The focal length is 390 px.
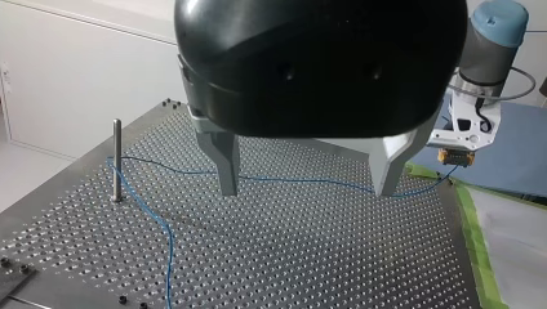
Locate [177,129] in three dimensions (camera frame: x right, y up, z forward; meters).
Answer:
(-0.251, 0.093, 0.978)

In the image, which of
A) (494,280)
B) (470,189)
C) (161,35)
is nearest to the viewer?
(494,280)

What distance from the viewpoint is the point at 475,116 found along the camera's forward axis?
66.3 centimetres

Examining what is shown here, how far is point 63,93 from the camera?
172.3 cm

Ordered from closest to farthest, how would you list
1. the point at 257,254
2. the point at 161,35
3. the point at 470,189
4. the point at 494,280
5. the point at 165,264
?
1. the point at 165,264
2. the point at 257,254
3. the point at 494,280
4. the point at 470,189
5. the point at 161,35

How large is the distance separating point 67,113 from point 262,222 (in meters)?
1.429

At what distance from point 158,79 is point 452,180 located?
1.175m

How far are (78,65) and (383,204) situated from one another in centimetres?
141.5

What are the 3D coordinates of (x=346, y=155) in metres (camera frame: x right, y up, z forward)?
(0.183, 0.031, 1.049)

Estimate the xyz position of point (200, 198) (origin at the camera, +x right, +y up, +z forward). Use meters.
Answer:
(-0.149, -0.062, 0.754)

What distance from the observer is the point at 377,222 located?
0.807 metres

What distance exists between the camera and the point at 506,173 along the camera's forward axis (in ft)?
3.605

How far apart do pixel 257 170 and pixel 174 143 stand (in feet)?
0.676

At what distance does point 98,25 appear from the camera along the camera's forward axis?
1547 millimetres

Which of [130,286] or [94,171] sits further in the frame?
[94,171]

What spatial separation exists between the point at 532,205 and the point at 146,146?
3.215 ft

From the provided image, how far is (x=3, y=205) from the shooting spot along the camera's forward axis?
1.548 metres

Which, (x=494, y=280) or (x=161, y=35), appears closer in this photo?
(x=494, y=280)

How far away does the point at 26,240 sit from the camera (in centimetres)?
58.1

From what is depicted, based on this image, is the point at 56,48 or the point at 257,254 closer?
the point at 257,254

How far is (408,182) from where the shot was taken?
0.991 meters

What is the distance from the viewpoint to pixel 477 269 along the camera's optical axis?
29.26 inches

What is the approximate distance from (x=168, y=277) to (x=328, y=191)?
432 millimetres
